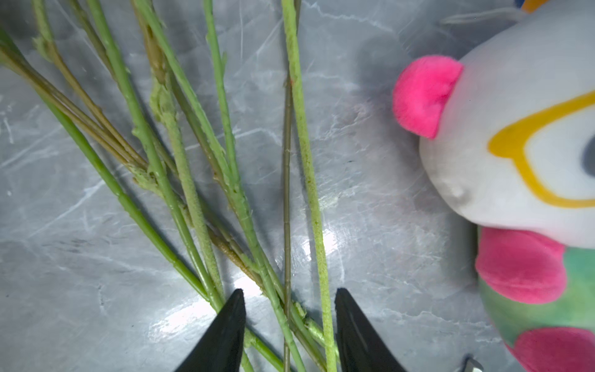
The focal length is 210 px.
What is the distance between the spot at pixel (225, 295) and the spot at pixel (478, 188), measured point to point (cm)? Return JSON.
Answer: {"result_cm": 16.1}
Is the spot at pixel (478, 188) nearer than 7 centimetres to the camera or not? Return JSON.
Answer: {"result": false}
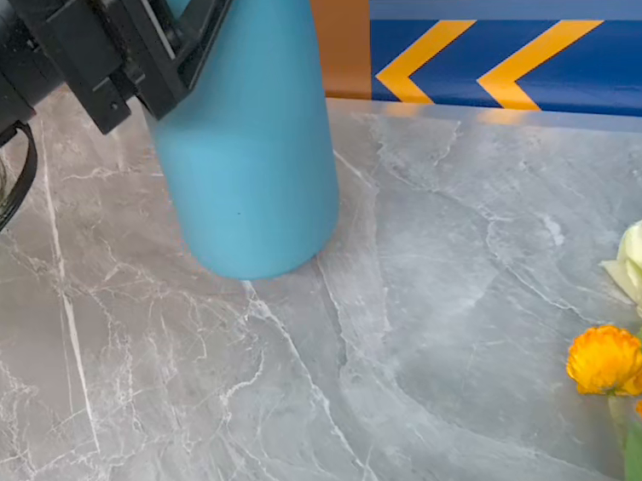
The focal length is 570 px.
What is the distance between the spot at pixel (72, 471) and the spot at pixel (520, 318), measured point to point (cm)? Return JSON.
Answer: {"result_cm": 28.2}
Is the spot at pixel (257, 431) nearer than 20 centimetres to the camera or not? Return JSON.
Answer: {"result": false}
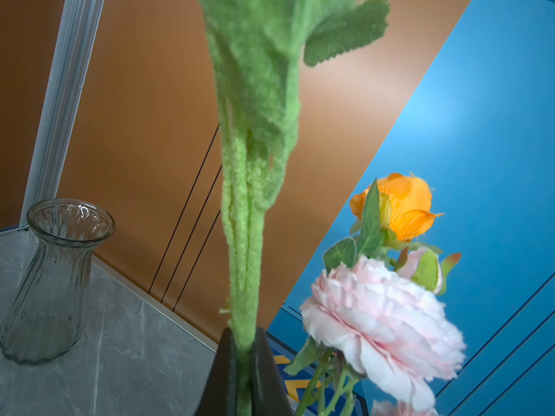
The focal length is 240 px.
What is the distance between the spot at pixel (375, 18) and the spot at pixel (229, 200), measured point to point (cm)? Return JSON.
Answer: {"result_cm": 6.1}
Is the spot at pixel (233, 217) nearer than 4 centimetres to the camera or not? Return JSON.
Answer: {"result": false}
